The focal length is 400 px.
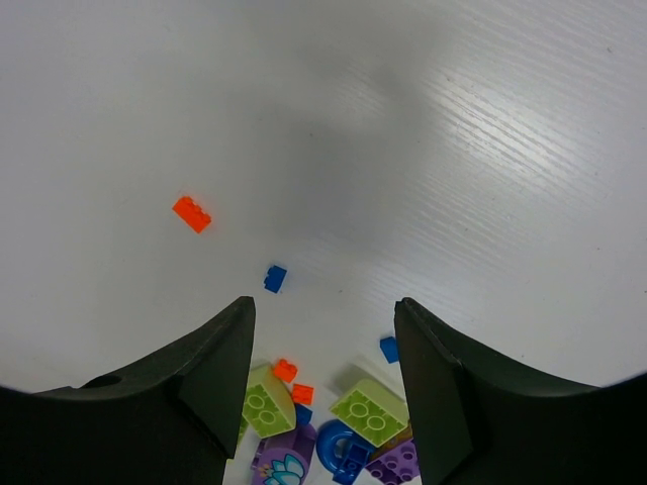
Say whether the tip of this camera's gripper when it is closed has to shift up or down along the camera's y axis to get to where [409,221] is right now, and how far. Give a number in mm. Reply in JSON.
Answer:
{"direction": "up", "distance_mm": 37}

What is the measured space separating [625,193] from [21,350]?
463mm

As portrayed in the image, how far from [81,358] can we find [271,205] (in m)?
0.23

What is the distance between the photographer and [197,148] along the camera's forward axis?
24.6 cm

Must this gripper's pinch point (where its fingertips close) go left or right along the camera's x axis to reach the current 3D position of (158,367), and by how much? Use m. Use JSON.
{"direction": "left", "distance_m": 0.033}

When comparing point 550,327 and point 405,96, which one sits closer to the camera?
point 405,96

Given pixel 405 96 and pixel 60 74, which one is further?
pixel 60 74

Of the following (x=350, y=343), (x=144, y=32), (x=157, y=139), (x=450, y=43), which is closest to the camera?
(x=450, y=43)

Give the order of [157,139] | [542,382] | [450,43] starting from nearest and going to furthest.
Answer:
[542,382], [450,43], [157,139]

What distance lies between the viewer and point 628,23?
0.617 feet

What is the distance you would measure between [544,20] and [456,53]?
0.140 ft

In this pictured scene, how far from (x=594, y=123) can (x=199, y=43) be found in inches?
8.61

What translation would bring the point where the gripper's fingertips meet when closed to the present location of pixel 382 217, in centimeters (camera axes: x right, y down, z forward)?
(3.4, -4.0, 9.6)

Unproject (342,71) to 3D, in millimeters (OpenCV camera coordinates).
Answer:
(6, -96, 216)

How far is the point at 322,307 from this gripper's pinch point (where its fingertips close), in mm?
129

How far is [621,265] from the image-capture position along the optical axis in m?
0.23

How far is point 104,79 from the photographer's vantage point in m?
0.24

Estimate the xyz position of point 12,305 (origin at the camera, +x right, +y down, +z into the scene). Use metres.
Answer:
(-0.260, 0.048, 0.322)

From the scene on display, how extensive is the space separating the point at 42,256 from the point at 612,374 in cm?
41.3

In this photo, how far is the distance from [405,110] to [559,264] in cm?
13.1

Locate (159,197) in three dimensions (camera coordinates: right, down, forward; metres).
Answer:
(-0.114, -0.033, 0.263)

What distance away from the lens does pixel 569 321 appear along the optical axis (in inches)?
9.89

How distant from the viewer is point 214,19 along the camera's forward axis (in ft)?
0.71

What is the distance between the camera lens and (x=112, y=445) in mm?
54

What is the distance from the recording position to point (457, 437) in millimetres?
79

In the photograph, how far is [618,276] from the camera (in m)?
0.23
